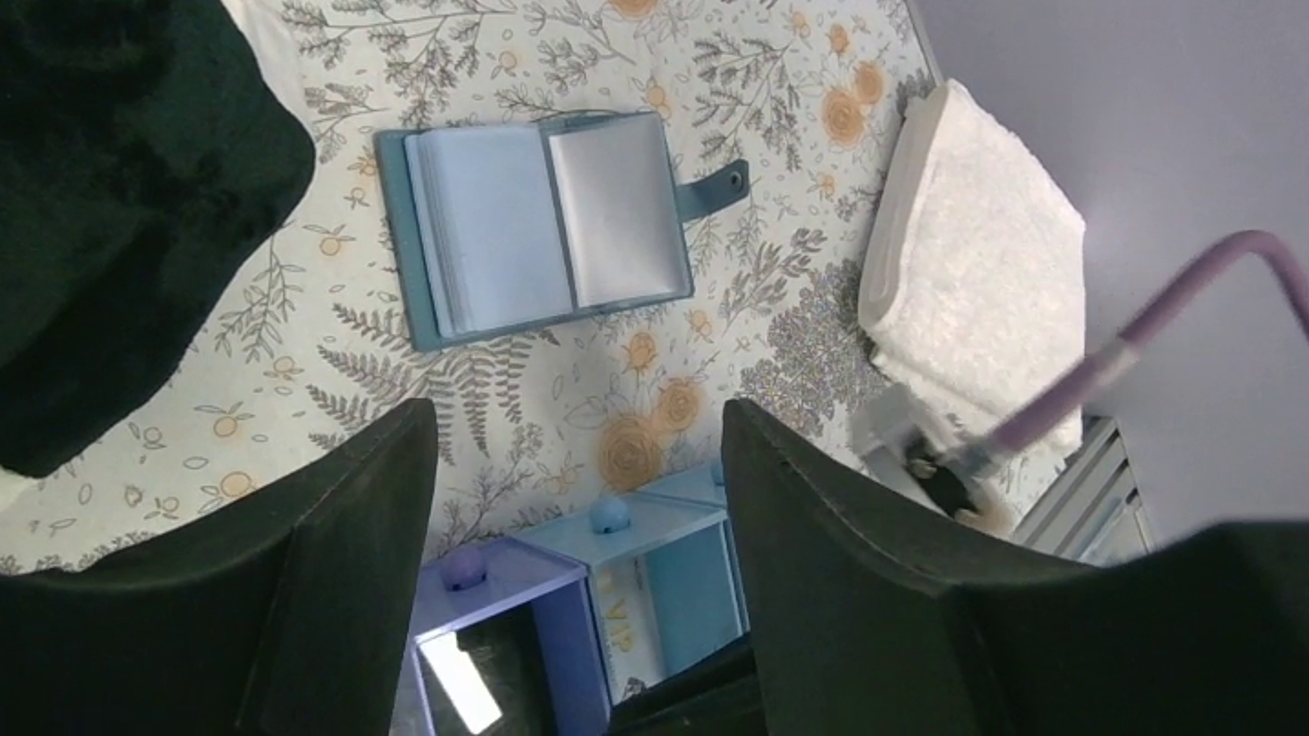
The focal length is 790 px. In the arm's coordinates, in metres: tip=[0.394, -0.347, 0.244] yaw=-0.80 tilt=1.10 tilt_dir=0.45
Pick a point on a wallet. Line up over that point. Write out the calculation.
Wallet: at (546, 225)
Spot straight below the gripper: (308, 406)
Gap right in the picture ≈ 0.104 m
Gap up in the picture ≈ 0.090 m
Picture right, in the arm's axes = (cos(yaw), sin(yaw)) = (cos(-0.80), sin(-0.80)) = (0.697, -0.717)
Picture up, in the arm's axes = (-sin(yaw), cos(yaw)) = (0.717, 0.697)
Move = gap right × picture right + gap up × picture up = 0.104 × (0.697, -0.717) + 0.090 × (0.717, 0.697) = (0.137, -0.012) m
Goal = tip + move = (0.394, -0.347) + (0.137, -0.012) = (0.531, -0.359) m
Distance to move = √(0.137² + (-0.012)²) = 0.138 m
Lined up before the move (within 0.02 m)? 0.138 ≥ 0.02, so no
